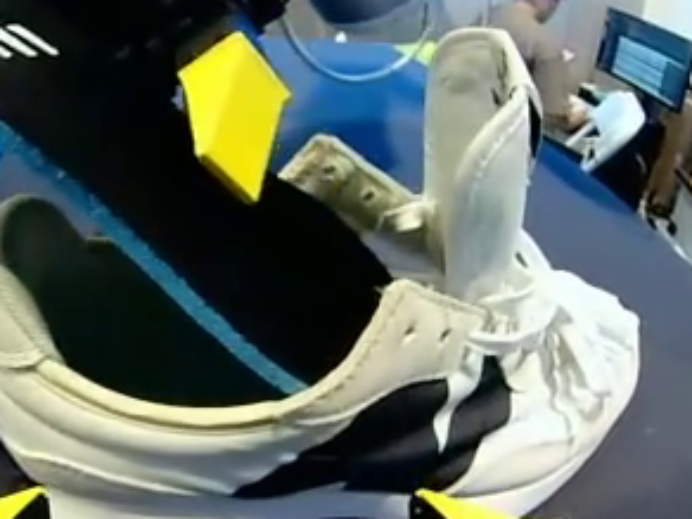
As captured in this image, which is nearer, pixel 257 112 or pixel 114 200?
pixel 114 200

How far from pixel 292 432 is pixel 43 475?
3.06 inches

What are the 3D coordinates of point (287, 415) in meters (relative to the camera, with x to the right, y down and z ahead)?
(-0.013, 0.037, 0.114)

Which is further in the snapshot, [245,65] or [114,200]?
[245,65]

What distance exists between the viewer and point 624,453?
226mm

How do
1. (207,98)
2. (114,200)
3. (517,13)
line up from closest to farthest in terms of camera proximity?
(114,200), (207,98), (517,13)

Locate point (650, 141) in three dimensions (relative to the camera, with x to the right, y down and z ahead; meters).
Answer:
(1.564, -0.614, 2.146)

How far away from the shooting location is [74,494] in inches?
5.10

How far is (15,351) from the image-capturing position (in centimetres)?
10.4

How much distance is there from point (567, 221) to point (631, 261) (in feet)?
0.232

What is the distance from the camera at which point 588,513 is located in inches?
7.64

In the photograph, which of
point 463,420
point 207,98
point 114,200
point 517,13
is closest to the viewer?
point 114,200

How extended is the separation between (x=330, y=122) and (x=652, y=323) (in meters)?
0.380

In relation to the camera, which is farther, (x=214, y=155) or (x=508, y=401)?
(x=508, y=401)

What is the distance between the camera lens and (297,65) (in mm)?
749

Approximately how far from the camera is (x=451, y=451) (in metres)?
0.155

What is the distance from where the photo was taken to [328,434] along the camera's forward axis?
0.126 m

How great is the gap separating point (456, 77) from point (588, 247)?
299mm

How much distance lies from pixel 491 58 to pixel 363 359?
0.100 meters

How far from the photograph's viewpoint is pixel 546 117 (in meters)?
1.737

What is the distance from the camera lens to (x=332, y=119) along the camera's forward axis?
1.809 ft

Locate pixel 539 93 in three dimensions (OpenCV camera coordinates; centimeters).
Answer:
(73.7, -61.2, 169.9)
